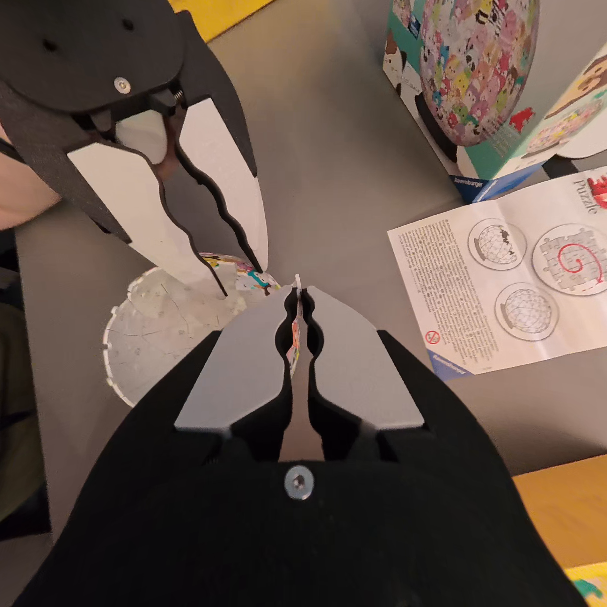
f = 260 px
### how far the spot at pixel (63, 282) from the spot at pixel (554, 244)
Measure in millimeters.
517

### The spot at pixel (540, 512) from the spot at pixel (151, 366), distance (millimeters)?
261

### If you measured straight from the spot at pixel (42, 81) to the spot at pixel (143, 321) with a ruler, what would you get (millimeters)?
130

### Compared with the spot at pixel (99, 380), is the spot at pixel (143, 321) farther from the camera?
no

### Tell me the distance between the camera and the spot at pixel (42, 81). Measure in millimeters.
98

